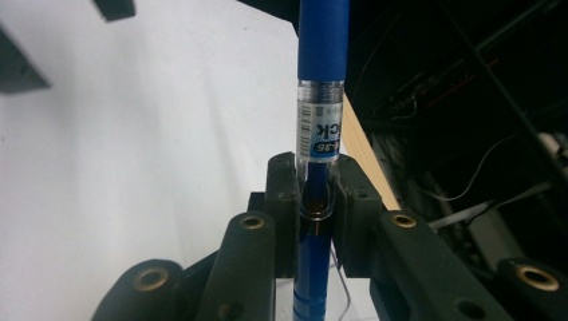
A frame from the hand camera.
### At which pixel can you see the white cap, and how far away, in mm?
I don't see any white cap in this image.

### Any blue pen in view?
yep

